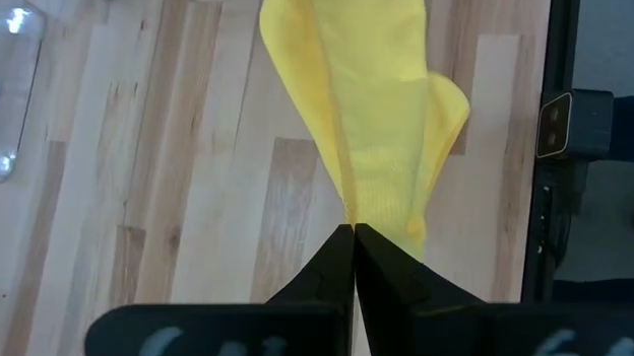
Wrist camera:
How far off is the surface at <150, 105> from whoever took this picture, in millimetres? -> 373
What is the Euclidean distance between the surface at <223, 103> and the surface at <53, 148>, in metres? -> 0.232
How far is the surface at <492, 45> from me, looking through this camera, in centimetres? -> 28.9
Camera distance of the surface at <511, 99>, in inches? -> 11.0
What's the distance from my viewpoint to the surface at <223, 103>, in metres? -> 0.350
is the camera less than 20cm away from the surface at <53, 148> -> No.
